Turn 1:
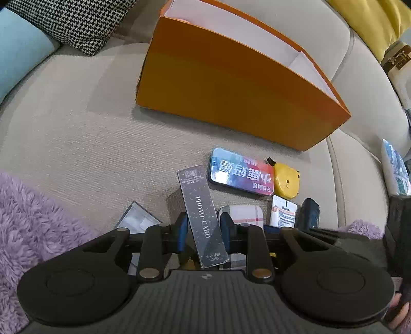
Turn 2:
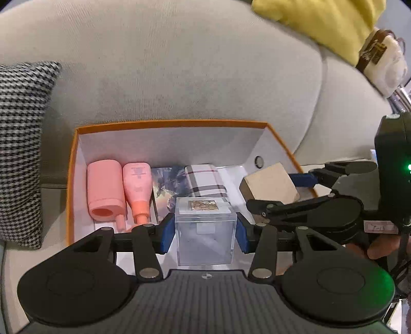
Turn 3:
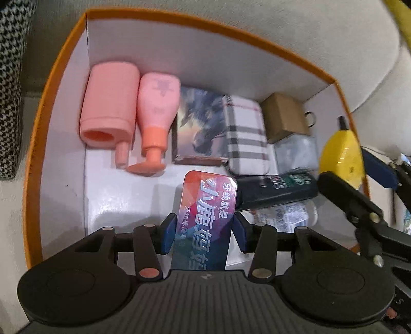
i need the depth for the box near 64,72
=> approximately 8.5cm
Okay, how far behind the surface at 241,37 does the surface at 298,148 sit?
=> approximately 9.2cm
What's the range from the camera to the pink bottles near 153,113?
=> approximately 15.6cm
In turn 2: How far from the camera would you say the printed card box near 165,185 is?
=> approximately 27.1cm
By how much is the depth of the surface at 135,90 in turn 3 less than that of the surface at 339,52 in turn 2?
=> 14.7cm
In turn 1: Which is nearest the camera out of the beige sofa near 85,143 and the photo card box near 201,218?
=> the photo card box
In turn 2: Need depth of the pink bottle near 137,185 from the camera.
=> approximately 23.8cm
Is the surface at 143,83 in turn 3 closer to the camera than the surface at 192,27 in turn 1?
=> no
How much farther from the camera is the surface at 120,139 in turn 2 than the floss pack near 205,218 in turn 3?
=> 9.7cm
